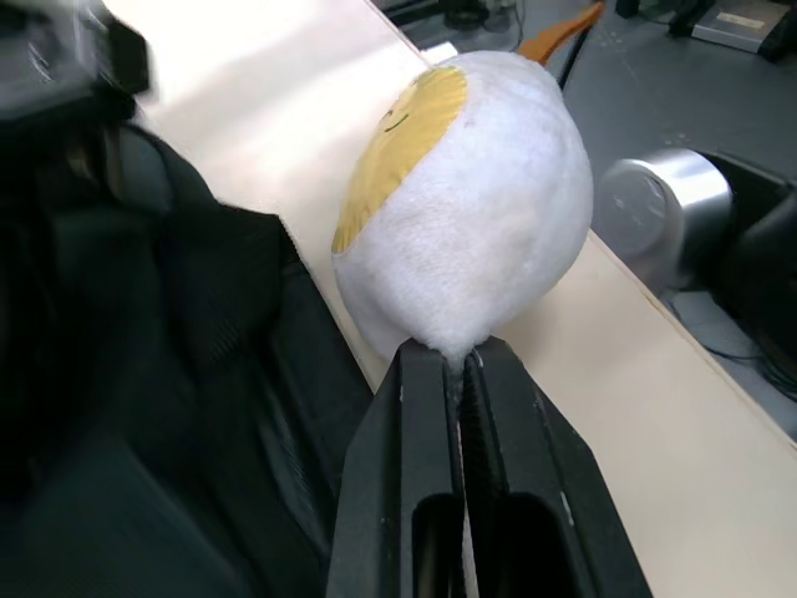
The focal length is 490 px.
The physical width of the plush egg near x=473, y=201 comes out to 0.062 m.
